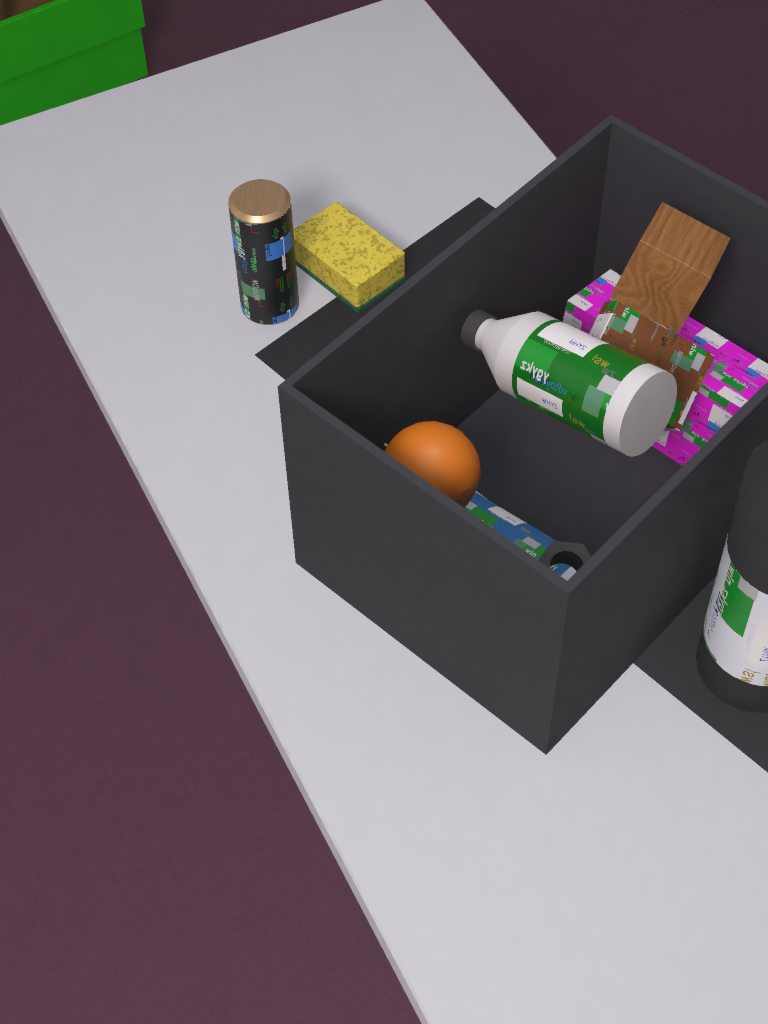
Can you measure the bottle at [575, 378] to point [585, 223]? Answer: ~0.2 m
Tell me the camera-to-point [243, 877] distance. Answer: ~2.1 m
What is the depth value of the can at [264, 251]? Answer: ~1.4 m
